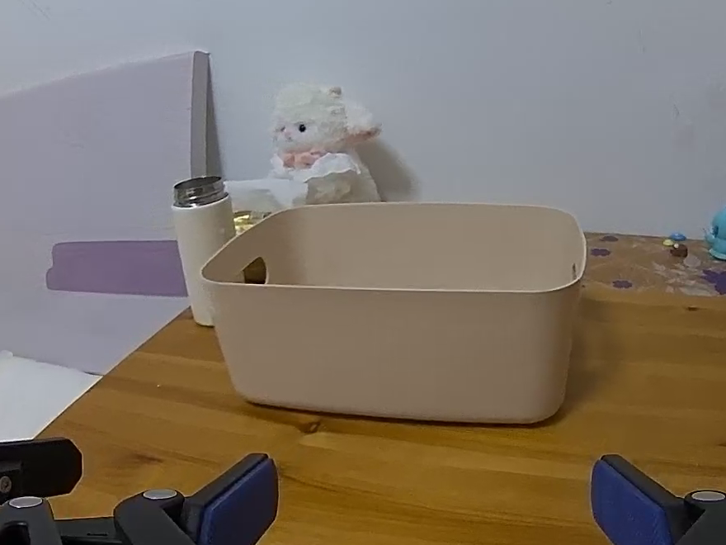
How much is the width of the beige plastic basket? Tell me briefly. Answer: Around 26.2 cm, I'd say.
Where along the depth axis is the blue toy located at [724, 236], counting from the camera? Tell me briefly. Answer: 73.2 cm or so.
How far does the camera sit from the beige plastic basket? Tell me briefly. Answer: Roughly 40.9 cm.
